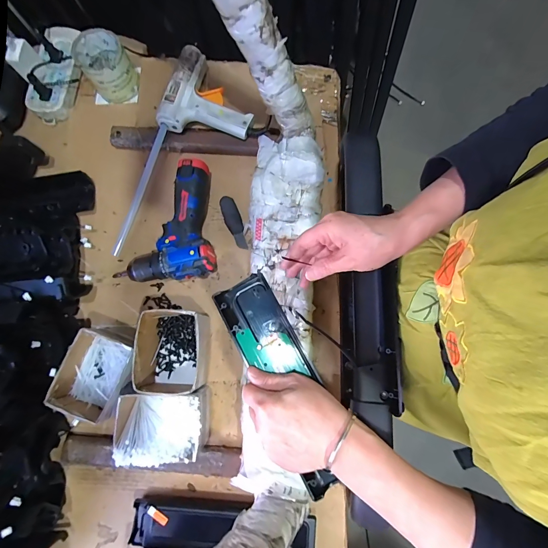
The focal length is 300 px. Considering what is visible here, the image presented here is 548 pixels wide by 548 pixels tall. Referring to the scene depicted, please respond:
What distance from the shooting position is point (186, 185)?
1.707 ft

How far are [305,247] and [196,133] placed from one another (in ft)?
1.245

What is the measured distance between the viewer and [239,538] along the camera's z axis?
1.076ft

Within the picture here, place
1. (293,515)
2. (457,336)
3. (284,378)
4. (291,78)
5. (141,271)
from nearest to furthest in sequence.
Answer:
1. (457,336)
2. (284,378)
3. (293,515)
4. (291,78)
5. (141,271)

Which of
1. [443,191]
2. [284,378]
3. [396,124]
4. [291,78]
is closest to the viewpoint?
[443,191]

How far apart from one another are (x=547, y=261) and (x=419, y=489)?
0.218 metres

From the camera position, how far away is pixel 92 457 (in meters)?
0.475

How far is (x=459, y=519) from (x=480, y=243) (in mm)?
229

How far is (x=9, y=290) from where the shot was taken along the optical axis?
0.459 meters

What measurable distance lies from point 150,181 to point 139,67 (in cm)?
26.3

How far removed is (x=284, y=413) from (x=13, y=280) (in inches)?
17.95

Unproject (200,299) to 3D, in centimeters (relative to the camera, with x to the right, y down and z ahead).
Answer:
(-13.0, 4.5, 53.9)

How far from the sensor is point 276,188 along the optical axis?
52.0 centimetres

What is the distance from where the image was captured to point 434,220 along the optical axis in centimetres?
28.8

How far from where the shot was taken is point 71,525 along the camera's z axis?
47.8 cm

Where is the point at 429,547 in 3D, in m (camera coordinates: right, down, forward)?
(0.130, 0.228, 0.254)

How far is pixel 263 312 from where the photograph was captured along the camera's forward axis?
1.253 feet

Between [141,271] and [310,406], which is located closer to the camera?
[310,406]

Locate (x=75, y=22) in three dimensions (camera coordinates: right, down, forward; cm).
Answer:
(-51.7, -65.4, 79.2)

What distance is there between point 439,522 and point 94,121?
78.6 centimetres

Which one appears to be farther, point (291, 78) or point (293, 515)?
point (291, 78)

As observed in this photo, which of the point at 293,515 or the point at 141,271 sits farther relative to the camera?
the point at 141,271

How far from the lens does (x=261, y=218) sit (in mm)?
517
